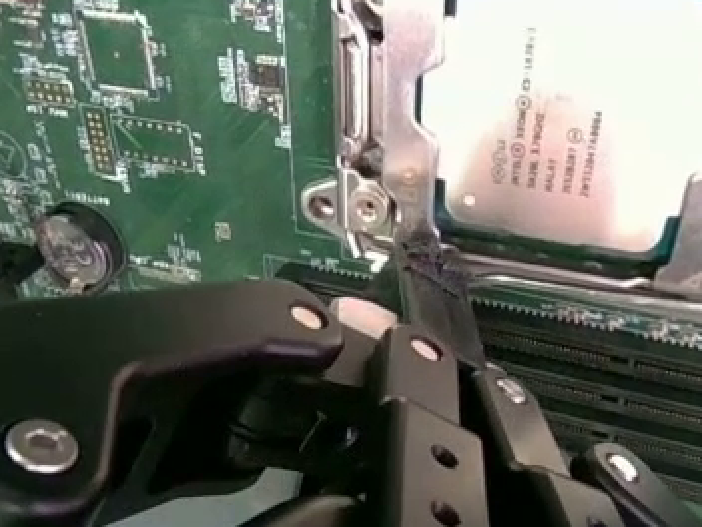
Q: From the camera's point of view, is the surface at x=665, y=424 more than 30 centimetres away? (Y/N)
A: N
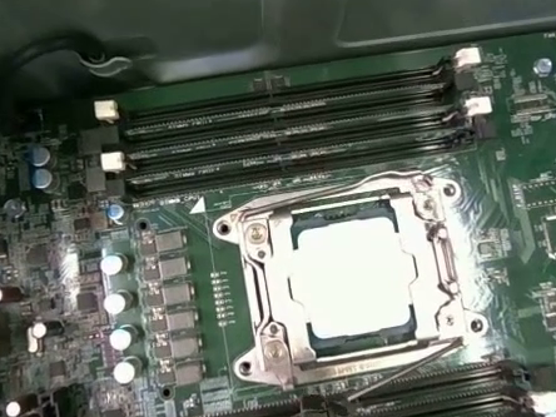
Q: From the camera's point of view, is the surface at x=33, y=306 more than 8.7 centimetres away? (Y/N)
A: Y
